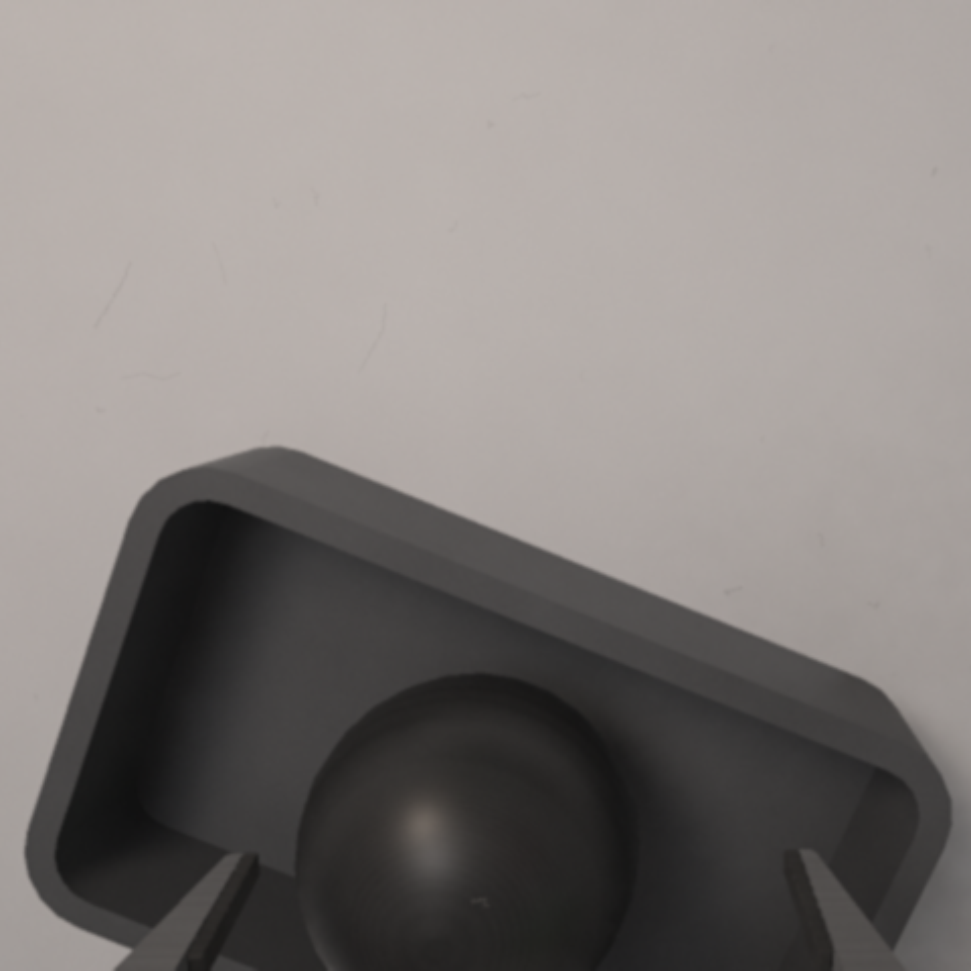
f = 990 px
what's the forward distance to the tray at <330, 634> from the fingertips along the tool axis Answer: approximately 7.2 cm
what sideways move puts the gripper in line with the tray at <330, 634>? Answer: left by 4.8 cm
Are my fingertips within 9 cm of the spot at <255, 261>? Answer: no
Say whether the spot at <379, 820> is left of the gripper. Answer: yes
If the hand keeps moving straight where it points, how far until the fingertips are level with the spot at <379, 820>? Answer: approximately 1.0 cm
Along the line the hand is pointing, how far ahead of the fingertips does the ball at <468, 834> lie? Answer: approximately 0.7 cm
